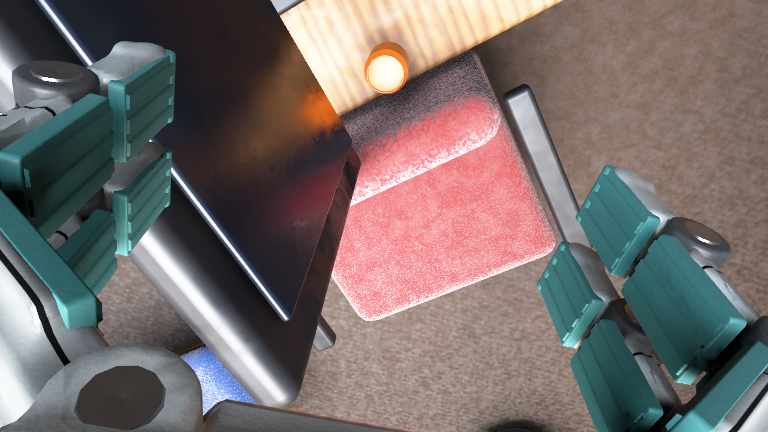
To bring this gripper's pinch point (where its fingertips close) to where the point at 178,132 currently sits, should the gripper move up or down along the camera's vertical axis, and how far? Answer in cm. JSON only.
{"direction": "up", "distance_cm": 3.6}

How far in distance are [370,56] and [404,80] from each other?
0.055 meters

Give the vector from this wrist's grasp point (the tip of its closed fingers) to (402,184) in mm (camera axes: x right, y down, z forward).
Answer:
(41, -59, 949)

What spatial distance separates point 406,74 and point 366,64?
55 millimetres

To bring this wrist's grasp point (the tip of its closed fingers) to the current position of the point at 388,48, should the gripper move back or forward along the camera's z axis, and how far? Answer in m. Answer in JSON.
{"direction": "forward", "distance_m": 0.518}

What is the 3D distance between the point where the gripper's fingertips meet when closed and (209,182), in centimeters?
16.3

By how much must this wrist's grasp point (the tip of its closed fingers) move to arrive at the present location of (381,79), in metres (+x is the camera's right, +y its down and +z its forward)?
(-0.003, -0.173, 0.520)

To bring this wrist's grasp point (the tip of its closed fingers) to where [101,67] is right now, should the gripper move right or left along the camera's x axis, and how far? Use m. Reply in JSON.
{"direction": "left", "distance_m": 0.060}

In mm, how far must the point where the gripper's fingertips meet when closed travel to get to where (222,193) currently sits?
167

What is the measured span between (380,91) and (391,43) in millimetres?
82

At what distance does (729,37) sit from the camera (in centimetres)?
139.5

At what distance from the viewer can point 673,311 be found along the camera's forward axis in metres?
0.106

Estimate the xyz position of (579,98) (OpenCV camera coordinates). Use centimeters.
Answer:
(58.6, -35.2, 149.9)

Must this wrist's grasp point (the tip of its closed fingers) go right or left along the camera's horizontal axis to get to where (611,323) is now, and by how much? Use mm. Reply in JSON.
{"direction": "right", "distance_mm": 60}

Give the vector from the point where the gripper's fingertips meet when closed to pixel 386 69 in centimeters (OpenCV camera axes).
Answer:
(0.4, -18.4, 51.3)

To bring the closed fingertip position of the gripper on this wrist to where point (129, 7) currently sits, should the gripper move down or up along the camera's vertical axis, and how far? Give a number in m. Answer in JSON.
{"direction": "up", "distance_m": 0.106}

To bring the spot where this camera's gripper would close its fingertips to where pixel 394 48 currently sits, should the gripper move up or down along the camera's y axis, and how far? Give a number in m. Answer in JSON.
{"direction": "up", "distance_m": 0.217}

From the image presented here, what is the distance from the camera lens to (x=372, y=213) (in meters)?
1.136

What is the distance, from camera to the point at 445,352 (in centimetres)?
200.1

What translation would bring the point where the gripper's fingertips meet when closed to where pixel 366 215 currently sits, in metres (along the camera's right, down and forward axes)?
(-0.039, 0.009, 0.991)
